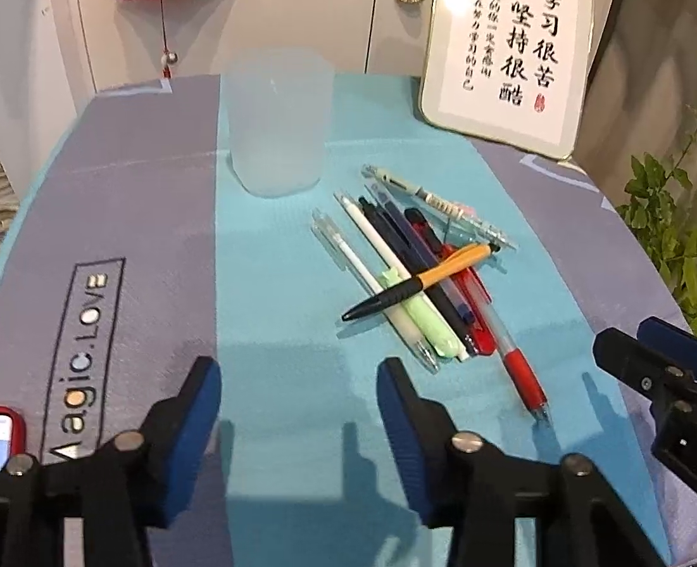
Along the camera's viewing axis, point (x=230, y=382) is 0.187 meters out.
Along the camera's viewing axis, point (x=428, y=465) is 0.077 meters out.
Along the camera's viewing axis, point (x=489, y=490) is 0.066 meters out.
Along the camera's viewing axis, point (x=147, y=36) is 0.502 meters out.
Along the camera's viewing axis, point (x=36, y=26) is 0.368 meters out.
